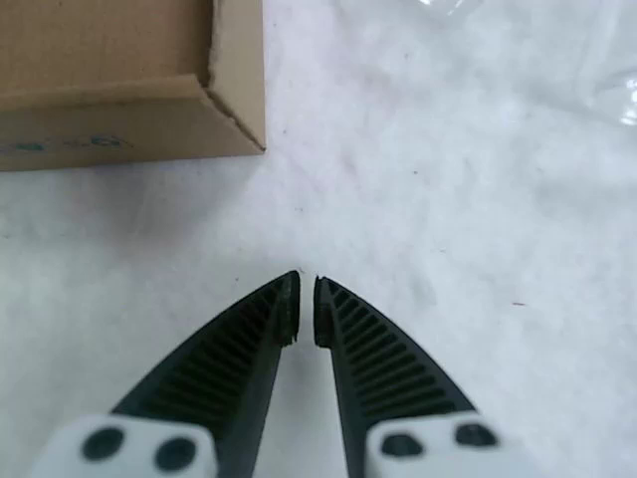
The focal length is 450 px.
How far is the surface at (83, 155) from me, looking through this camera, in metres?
0.150 m
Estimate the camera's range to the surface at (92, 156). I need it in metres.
0.151 m
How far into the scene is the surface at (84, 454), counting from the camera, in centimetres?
7.1 cm
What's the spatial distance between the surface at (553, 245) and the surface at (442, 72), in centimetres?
6.9 cm
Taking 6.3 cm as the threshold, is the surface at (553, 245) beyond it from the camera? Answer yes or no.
yes
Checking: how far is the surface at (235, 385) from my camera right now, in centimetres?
9.3 cm
